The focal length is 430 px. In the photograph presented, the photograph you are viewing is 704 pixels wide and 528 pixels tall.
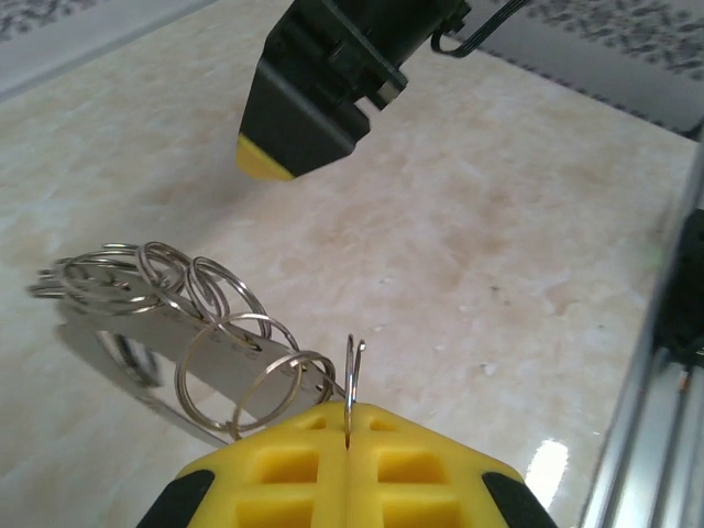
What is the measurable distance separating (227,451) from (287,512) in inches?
0.63

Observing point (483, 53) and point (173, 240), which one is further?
point (483, 53)

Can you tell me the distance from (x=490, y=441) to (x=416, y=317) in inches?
4.51

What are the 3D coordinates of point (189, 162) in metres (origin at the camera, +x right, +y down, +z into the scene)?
(-0.168, -0.114, 0.467)

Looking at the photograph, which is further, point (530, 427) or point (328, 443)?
point (530, 427)

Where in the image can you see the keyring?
[353,369]

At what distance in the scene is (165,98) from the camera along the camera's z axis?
526mm

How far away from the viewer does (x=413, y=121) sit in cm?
53.9

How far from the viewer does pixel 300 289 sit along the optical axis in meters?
0.388

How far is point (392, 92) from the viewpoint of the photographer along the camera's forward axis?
0.206 metres

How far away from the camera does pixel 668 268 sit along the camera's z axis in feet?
1.432

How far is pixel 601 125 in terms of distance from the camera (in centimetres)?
56.8

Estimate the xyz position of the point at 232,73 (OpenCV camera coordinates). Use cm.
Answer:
(-14.7, -25.6, 56.6)

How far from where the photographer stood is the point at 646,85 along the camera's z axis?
0.614 meters

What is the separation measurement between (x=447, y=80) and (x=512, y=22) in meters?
0.182

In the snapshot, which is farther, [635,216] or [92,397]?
[635,216]

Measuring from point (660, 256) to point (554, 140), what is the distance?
0.189 metres

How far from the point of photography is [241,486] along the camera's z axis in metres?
0.061
